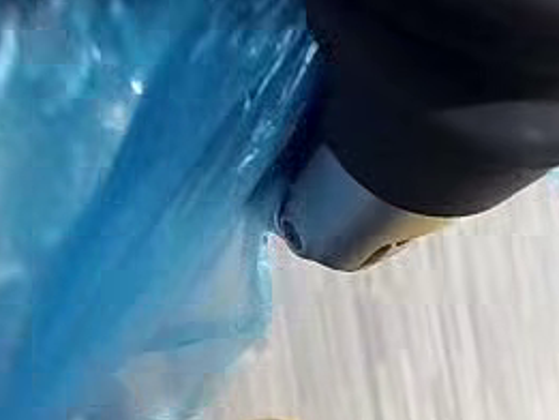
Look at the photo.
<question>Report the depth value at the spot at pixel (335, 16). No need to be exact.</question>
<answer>Around 7 centimeters.</answer>
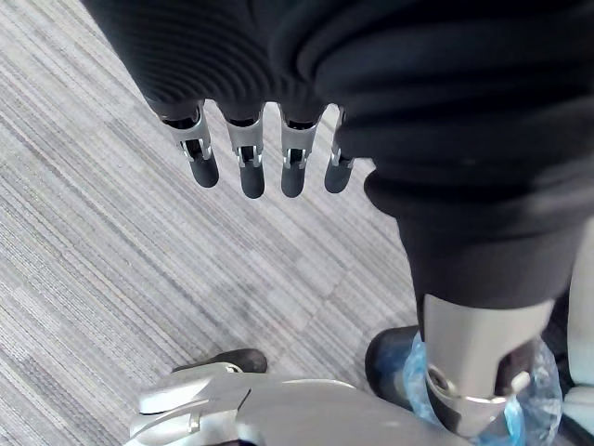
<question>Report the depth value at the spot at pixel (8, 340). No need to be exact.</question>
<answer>Around 47 centimeters.</answer>
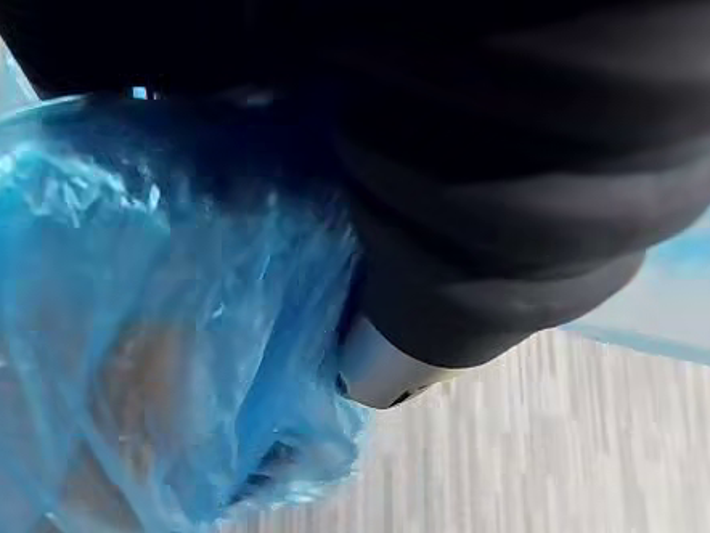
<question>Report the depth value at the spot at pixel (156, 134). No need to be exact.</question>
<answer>Around 8 centimeters.</answer>
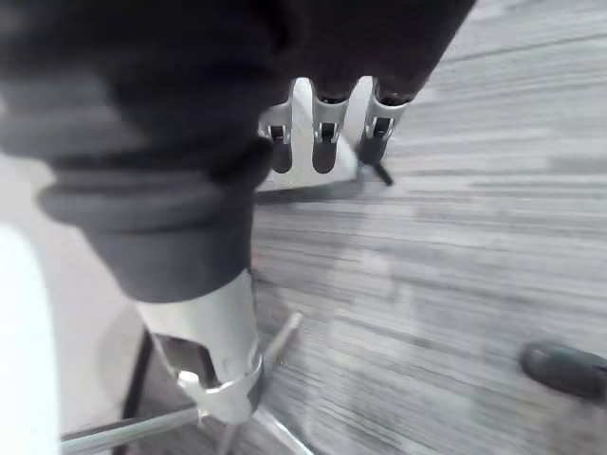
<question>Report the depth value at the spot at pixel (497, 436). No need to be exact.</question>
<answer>Around 48 centimeters.</answer>
